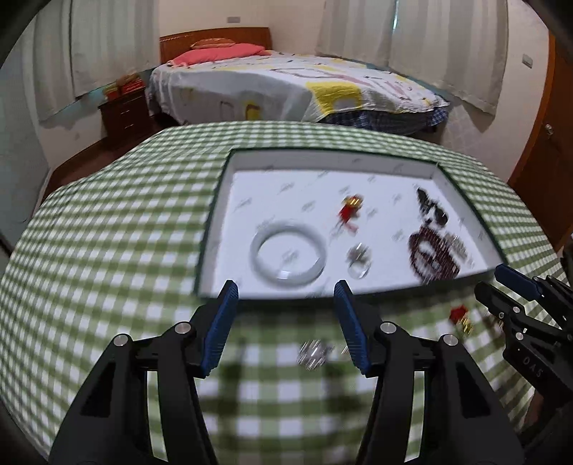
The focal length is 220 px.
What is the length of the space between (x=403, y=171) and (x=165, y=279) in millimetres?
351

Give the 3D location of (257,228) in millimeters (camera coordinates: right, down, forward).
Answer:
(-30, -3, 227)

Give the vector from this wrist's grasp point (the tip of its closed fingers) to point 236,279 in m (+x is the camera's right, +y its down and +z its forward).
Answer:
(-0.043, 0.008, 0.054)

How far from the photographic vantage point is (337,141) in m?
0.413

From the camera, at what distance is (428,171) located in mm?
304

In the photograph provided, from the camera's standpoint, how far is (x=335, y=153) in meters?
0.288

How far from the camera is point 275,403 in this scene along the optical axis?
11.8cm

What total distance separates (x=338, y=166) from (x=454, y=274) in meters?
0.210

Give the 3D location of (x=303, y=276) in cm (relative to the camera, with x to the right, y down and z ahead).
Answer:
(1.4, 3.9, 18.5)

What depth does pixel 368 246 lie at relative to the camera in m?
0.215

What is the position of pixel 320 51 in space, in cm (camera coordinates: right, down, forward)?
(33.3, -176.1, 161.4)

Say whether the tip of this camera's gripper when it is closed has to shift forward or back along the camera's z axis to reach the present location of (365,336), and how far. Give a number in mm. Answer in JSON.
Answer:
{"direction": "back", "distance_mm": 56}

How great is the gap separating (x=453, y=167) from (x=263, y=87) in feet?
1.821

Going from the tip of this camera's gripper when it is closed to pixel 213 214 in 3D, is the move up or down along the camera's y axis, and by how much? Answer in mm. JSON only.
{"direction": "up", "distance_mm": 50}

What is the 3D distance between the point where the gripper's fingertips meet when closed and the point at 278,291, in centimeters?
5.1

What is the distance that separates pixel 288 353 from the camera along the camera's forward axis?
145mm

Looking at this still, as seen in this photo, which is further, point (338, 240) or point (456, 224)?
point (456, 224)

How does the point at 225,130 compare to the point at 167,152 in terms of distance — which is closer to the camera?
the point at 167,152

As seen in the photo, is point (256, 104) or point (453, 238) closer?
point (453, 238)

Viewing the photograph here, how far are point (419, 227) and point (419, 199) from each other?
0.186ft

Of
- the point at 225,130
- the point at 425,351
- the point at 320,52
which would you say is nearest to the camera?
the point at 425,351

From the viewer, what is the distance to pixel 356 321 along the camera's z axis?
8.4 cm

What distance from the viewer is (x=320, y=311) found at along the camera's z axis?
0.555ft

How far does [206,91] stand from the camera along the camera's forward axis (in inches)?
30.94

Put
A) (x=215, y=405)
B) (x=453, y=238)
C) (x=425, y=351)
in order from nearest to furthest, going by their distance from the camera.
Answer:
(x=425, y=351), (x=215, y=405), (x=453, y=238)

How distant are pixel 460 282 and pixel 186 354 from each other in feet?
0.734

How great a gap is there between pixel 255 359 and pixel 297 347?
3.3cm
